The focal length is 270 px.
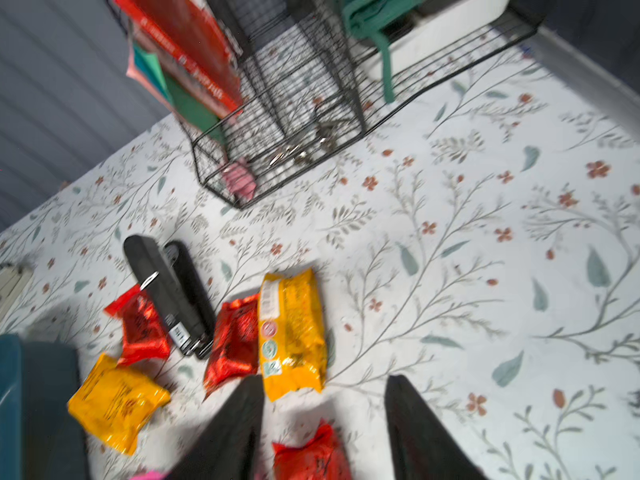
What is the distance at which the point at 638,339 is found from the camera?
198mm

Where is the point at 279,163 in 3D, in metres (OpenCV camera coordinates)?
(-0.054, -0.095, 0.356)

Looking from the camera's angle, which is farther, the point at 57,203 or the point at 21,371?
the point at 57,203

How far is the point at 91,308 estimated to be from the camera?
40.3 cm

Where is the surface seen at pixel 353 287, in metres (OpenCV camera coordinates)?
(0.036, 0.046, 0.287)

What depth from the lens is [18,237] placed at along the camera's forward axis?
53.6 cm

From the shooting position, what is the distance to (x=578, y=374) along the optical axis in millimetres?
203

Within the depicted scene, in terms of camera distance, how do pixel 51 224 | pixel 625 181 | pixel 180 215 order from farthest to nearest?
1. pixel 51 224
2. pixel 180 215
3. pixel 625 181

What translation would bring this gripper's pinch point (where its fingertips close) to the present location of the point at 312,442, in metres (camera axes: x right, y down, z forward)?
(-0.009, 0.105, 0.126)

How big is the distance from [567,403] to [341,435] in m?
0.181

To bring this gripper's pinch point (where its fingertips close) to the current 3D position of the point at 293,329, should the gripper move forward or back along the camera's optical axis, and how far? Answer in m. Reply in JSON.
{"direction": "forward", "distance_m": 0.161}

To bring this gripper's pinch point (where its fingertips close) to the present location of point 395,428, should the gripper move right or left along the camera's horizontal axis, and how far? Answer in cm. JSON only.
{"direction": "right", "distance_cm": 2.2}

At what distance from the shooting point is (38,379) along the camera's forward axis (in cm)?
31.4

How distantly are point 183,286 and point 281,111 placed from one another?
0.265 m

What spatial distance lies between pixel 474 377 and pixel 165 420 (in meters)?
0.320

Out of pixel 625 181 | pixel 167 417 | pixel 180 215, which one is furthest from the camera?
pixel 180 215

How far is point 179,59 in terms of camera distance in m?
0.318

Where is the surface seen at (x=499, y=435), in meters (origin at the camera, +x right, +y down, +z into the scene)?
(0.140, 0.142, 0.208)

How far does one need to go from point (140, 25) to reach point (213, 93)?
3.98 inches

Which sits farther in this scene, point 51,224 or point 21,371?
point 51,224

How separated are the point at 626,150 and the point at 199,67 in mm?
466

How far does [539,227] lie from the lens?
24.5 cm

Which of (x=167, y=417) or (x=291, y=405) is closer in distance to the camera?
(x=291, y=405)

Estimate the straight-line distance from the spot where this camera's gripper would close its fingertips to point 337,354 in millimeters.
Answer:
183

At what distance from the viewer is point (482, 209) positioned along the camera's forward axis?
268mm

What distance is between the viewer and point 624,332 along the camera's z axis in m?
0.202

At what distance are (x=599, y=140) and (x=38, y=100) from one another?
76.2 centimetres
